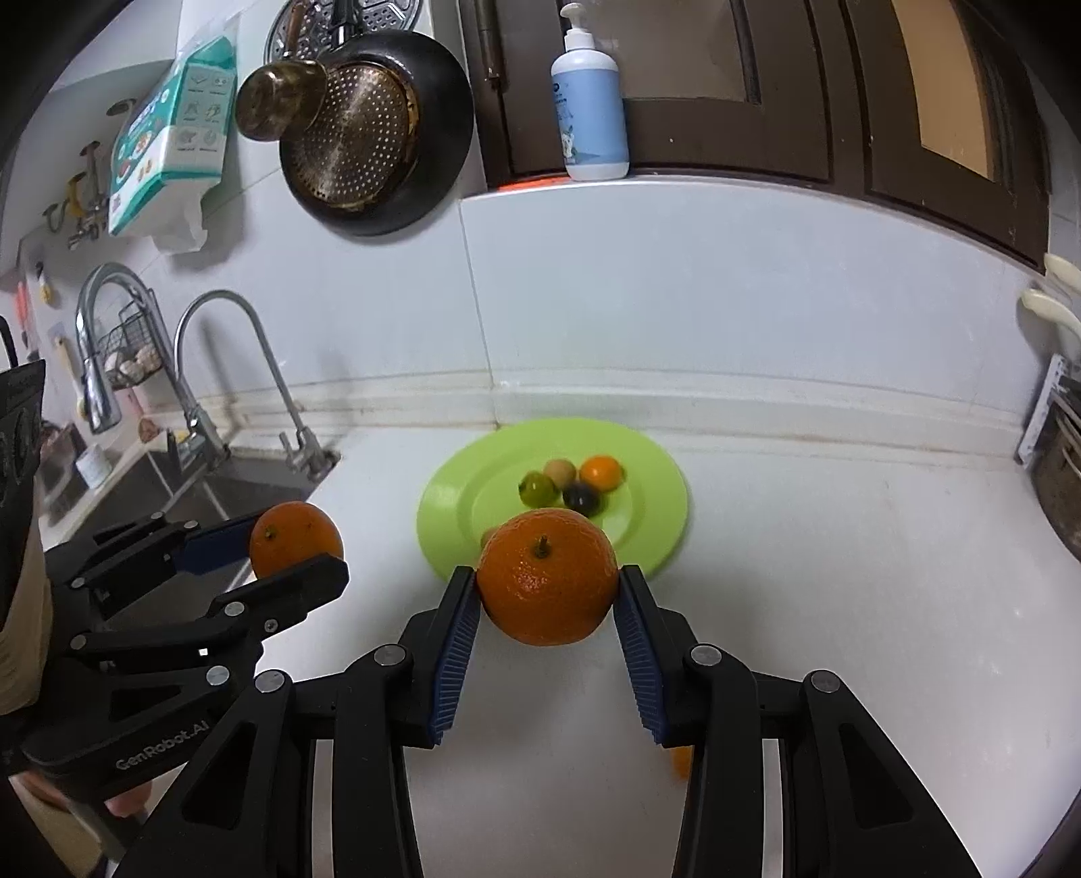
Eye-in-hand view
**If the arm drove the camera straight at either of the curved faucet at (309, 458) or the orange fruit at (546, 571) at the same speed, which would leave more time to stop before impact?**
the curved faucet

**If a person described the curved faucet as being to the left of the orange fruit at (546, 571) here, did they make an error?**
no

**If only the left half of the picture were kept, would the curved faucet be cropped out?**
no

